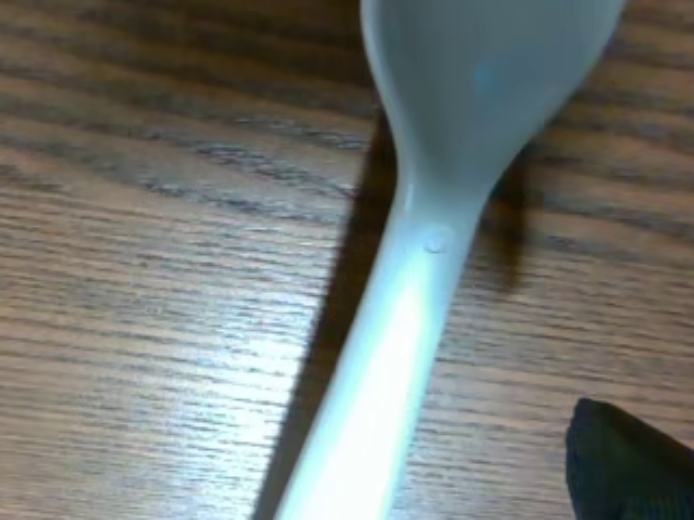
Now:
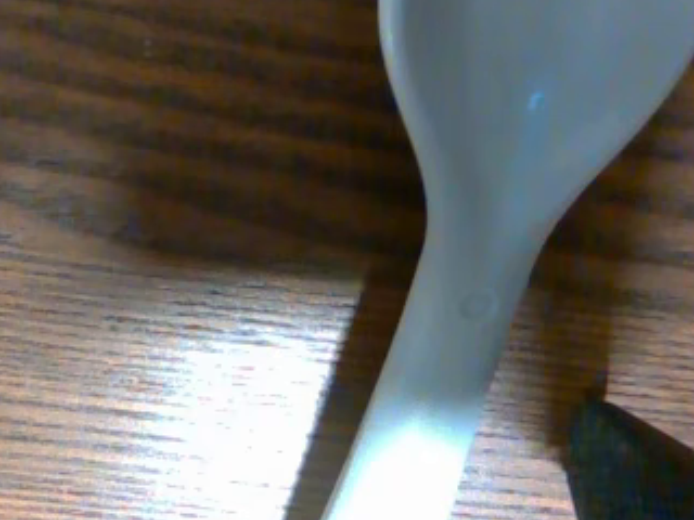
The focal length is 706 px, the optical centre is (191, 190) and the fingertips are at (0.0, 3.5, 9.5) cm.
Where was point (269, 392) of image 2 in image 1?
[269, 321]
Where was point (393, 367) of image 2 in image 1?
[369, 298]
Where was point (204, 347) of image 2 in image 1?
[217, 282]
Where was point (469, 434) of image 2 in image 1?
[432, 354]
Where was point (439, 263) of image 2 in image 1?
[407, 207]
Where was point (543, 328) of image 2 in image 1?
[497, 270]
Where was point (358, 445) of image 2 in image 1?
[340, 367]
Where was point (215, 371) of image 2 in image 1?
[226, 303]
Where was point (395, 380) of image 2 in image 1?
[370, 308]
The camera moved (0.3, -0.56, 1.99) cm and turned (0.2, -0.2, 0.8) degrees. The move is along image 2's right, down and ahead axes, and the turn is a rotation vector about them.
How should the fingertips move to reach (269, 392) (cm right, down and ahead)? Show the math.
In image 1: (269, 321)
Lens distortion: small
With the camera's turn undone = (269, 321) rotated by (-0.2, 0.2, -0.8) degrees = (273, 322)
Shift in y = 322 − 392 = -70 px
Pixels from centre = 322 − 190 = 132 px
Depth = (focal length × move down − pixels from centre × move ahead) ÷ shift = (706 × (-0.56) − 132 × 1.99) ÷ (-70) = (-395.36 − 262.68) ÷ (-70) = -658.04 ÷ (-70) = 9.4 cm
Right of the camera = (x − centre x) × depth ÷ focal length = (269 − 191) × 9.4 ÷ 706 = 1.0 cm
Down from the camera = (y − centre y) × depth ÷ focal length = (392 − 190) × 9.4 ÷ 706 = 2.7 cm
From the fingertips = (right, down, depth) − fingertips = (1.0, 2.7, 9.4) − (0.0, 3.5, 9.5) = (1.0, -0.8, -0.1) cm
Between the fingers? yes
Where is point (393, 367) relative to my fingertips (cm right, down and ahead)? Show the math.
In image 1: (369, 298)
Lens distortion: small
With the camera's turn undone = (369, 298) rotated by (-0.2, 0.2, -0.8) degrees = (373, 298)
Shift in y = 298 − 367 = -69 px
Pixels from centre = 298 − 190 = 108 px
Depth = (focal length × move down − pixels from centre × move ahead) ÷ shift = (706 × (-0.56) − 108 × 1.99) ÷ (-69) = (-395.36 − 214.92) ÷ (-69) = -610.28 ÷ (-69) = 8.8 cm
Right of the camera = (x − centre x) × depth ÷ focal length = (393 − 191) × 8.8 ÷ 706 = 2.5 cm
Down from the camera = (y − centre y) × depth ÷ focal length = (367 − 190) × 8.8 ÷ 706 = 2.2 cm
From the fingertips = (right, down, depth) − fingertips = (2.5, 2.2, 8.8) − (0.0, 3.5, 9.5) = (2.5, -1.3, -0.7) cm
Between the fingers? maybe
